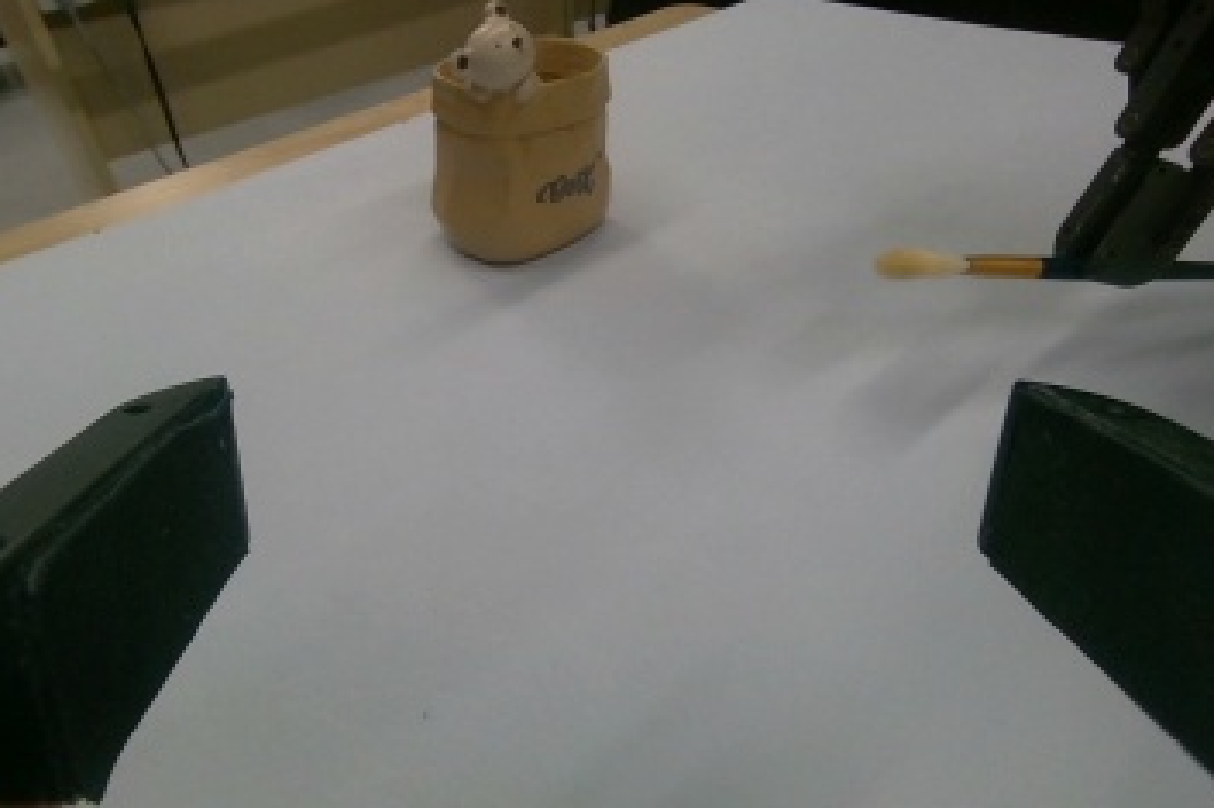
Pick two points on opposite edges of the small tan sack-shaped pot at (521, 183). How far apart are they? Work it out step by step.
Actual size ≈ 7.2 cm
Edge pixels: (438, 149), (603, 149)
Apparent size = 603 - 438 = 165 px
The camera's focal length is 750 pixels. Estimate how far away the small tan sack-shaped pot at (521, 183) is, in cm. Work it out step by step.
Depth = focal length * actual size / apparent size = 750 * 7.2 / 165 = 32.7 cm
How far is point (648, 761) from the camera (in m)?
0.171
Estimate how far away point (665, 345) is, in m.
0.290
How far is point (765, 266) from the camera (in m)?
0.327
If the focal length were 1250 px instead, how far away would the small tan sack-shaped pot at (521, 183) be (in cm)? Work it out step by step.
Depth = focal length * actual size / apparent size = 1250 * 7.2 / 165 = 54.5 cm
